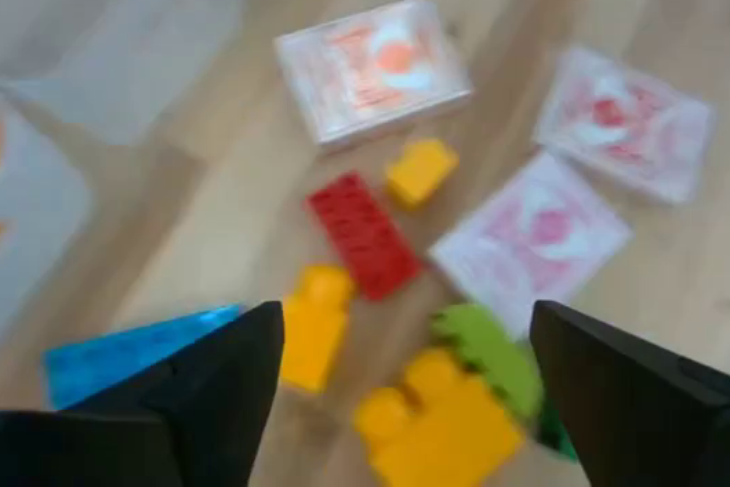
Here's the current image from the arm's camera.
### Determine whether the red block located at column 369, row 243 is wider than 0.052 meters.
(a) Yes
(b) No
b

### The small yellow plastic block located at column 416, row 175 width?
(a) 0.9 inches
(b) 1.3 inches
a

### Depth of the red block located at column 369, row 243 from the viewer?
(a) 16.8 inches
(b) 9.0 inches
b

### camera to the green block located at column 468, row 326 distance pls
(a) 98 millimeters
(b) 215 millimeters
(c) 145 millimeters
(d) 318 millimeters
b

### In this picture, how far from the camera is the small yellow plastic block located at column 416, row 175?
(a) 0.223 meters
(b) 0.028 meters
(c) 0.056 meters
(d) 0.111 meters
a

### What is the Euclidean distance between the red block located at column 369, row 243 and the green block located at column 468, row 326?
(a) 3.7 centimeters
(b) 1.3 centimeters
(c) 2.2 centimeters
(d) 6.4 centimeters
d

